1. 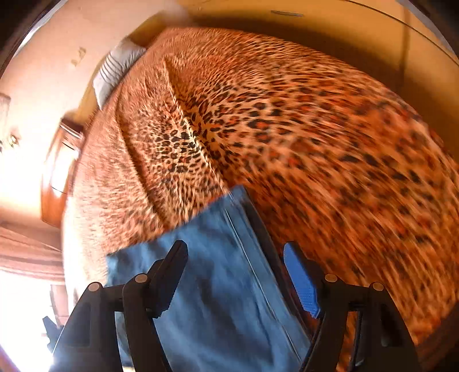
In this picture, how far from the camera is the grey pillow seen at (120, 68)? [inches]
Around 27.5 inches.
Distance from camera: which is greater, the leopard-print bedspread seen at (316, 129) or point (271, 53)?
Point (271, 53).
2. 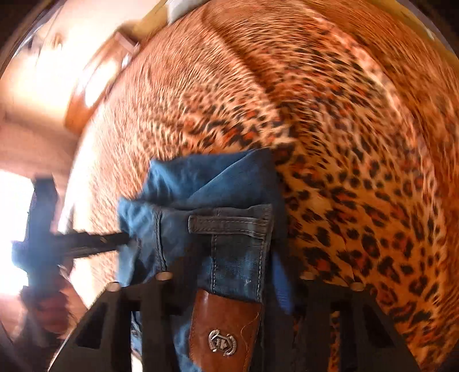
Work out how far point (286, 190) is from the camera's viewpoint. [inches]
Around 6.0 inches.
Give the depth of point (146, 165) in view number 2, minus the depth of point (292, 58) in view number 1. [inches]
2.9 inches.
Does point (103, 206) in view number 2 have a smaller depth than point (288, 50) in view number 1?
No.
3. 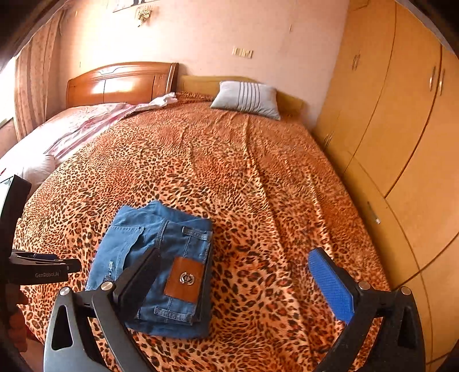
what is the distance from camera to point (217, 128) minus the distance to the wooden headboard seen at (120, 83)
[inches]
Around -12.9 inches.
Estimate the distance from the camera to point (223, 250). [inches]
Around 13.6 inches.
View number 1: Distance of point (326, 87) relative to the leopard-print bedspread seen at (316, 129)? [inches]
Around 2.6 inches.
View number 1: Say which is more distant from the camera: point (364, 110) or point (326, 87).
Point (326, 87).
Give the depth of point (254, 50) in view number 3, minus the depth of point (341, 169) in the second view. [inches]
36.2 inches.
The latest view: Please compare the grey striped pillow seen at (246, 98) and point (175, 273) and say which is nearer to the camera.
Point (175, 273).
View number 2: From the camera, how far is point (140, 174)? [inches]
Around 10.9 inches.
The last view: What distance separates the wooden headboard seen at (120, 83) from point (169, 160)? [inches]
Around 52.5 inches.
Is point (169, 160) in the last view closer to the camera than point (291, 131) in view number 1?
No.
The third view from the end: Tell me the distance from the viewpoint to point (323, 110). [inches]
Around 6.3 inches.
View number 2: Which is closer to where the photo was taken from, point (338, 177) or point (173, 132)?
Point (338, 177).
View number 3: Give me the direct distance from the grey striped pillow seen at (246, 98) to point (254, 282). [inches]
Around 43.4 inches.
